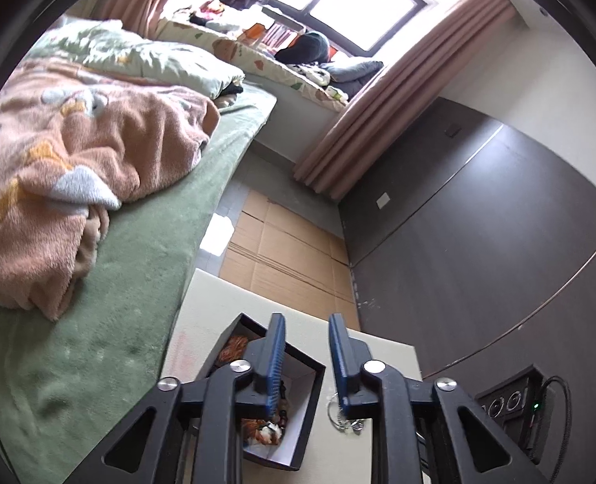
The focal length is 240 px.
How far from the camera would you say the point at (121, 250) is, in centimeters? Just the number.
22.4
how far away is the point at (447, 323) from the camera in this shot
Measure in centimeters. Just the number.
69.4
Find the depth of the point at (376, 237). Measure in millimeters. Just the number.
1280
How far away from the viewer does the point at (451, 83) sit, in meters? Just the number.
1.181
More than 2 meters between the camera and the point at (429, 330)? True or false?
false
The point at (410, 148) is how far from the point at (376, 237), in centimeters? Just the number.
64.6
